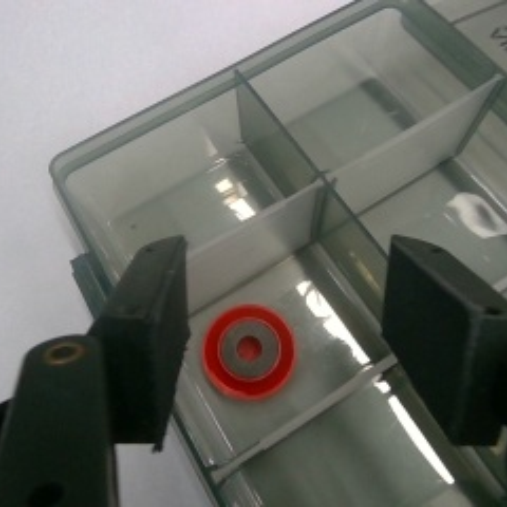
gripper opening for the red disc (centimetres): 3
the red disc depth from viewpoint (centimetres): 14
